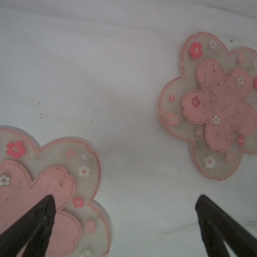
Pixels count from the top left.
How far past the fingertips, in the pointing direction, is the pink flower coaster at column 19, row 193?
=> 1.1 inches
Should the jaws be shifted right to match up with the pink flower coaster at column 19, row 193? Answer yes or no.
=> no
